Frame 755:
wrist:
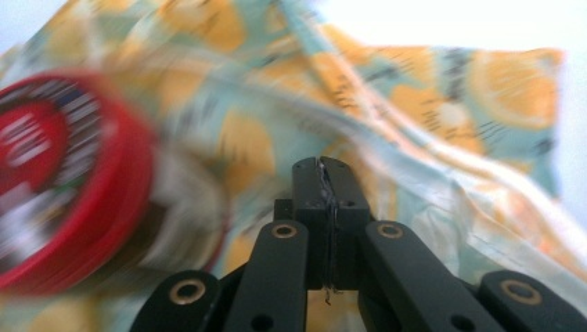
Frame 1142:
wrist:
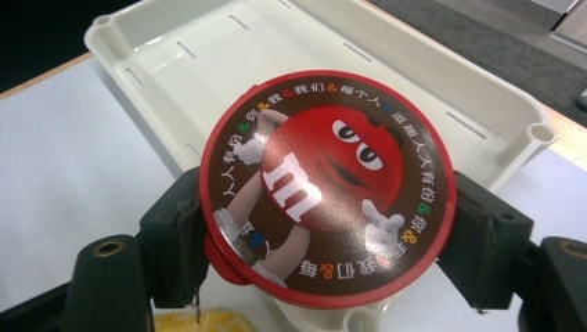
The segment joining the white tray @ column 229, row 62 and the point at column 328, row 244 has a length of 248mm.
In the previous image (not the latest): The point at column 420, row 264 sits 60mm from the camera.
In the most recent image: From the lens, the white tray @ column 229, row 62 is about 282mm away.
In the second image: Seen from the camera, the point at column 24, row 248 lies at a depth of 203mm.
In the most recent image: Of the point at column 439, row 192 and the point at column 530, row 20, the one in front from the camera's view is the point at column 439, row 192.
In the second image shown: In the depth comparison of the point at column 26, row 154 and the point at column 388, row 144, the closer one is the point at column 388, row 144.
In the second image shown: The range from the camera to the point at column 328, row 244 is 72mm.
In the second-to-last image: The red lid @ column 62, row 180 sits 71mm from the camera.
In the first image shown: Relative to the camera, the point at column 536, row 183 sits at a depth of 106mm.
